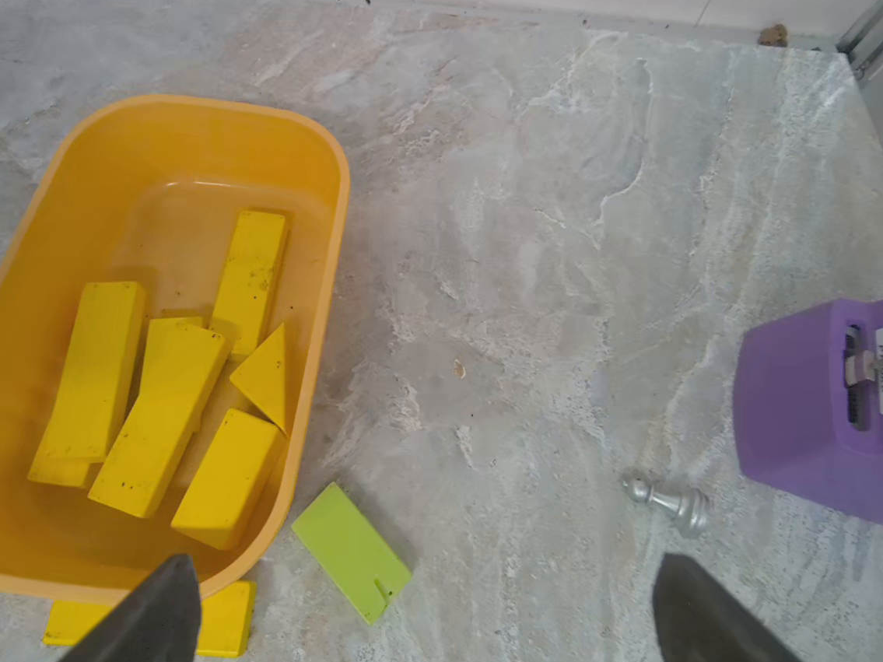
The real-world width of the yellow building block at pixel (243, 453) is close to 3.3 centimeters.
By my estimate, the orange-yellow plastic tub at pixel (155, 174) is 35.2 centimeters from the camera.
The straight-line distance between the yellow building block at pixel (243, 453) and the orange-yellow plastic tub at pixel (155, 174) is 19.2 centimeters.
The picture puts the yellow building block at pixel (243, 453) at a depth of 26.7 centimeters.
